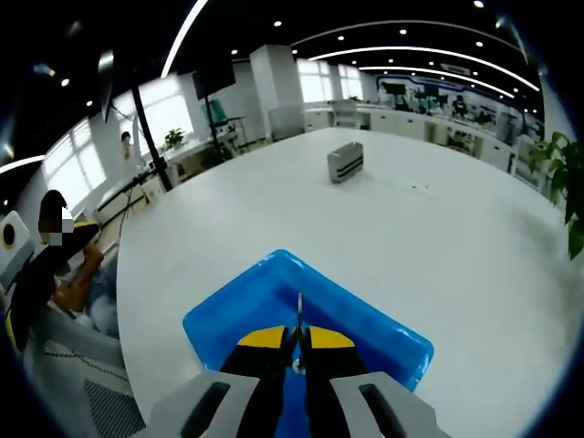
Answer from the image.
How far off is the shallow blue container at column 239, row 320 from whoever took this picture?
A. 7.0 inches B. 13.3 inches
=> A.
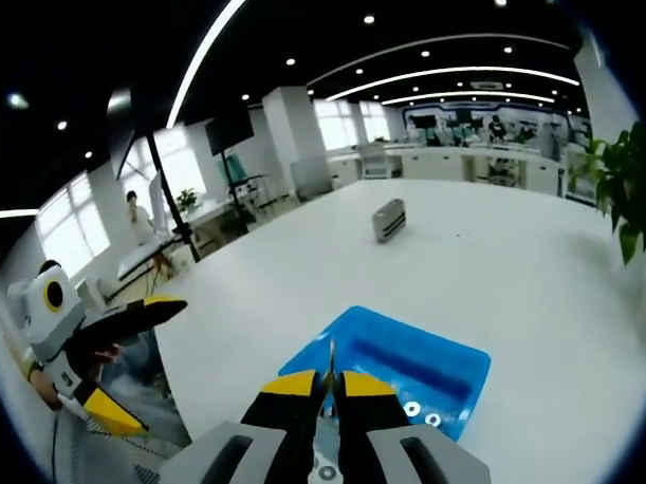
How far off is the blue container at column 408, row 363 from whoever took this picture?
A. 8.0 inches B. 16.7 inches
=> A.
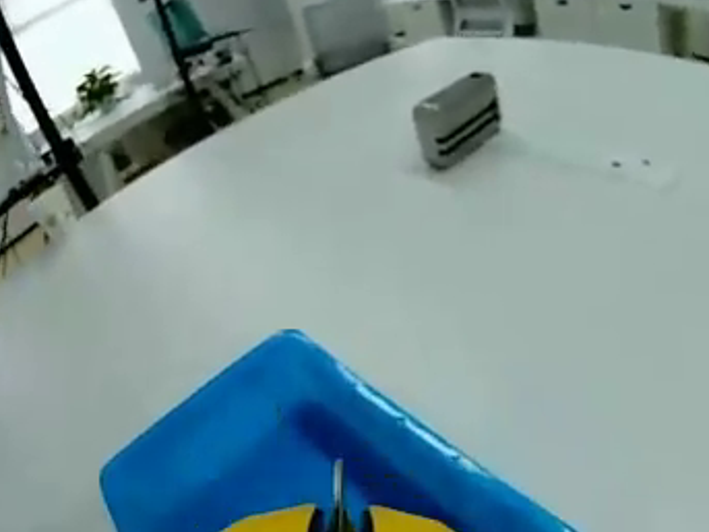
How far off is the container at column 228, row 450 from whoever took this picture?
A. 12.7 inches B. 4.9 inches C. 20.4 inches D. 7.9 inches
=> D.
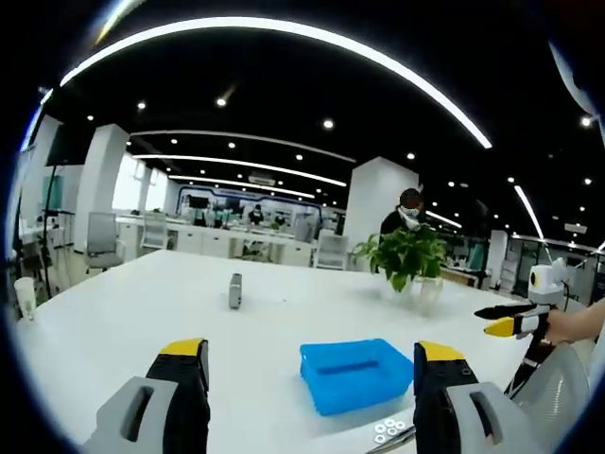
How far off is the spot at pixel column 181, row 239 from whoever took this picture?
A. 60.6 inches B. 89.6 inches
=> B.
